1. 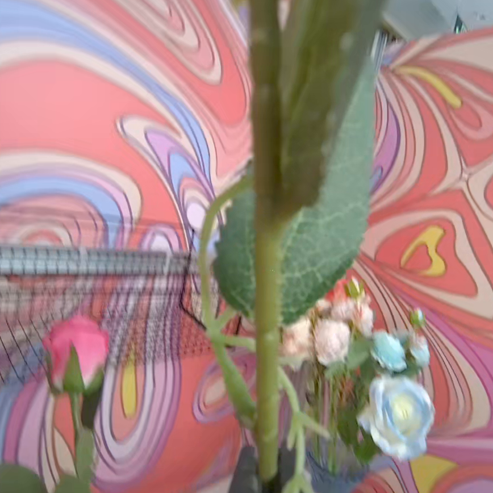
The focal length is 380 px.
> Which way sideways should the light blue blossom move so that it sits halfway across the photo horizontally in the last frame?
Left
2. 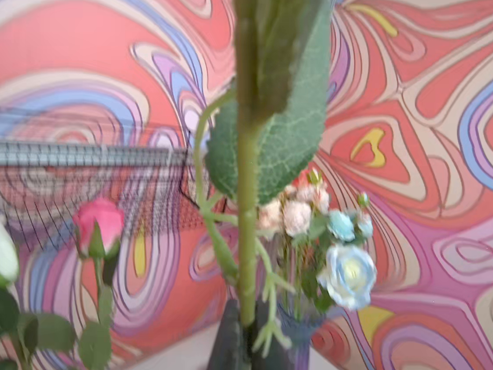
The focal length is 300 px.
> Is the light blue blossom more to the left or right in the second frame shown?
Right
